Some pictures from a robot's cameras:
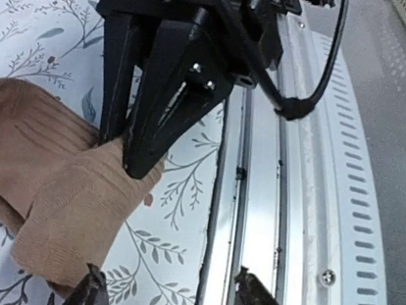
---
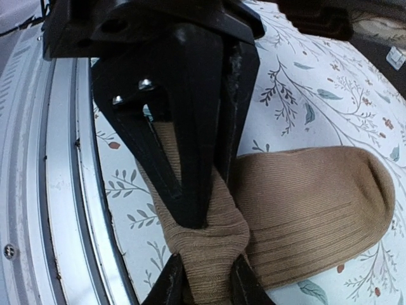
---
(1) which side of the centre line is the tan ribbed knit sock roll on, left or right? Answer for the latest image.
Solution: right
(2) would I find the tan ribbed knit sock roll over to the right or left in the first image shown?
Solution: left
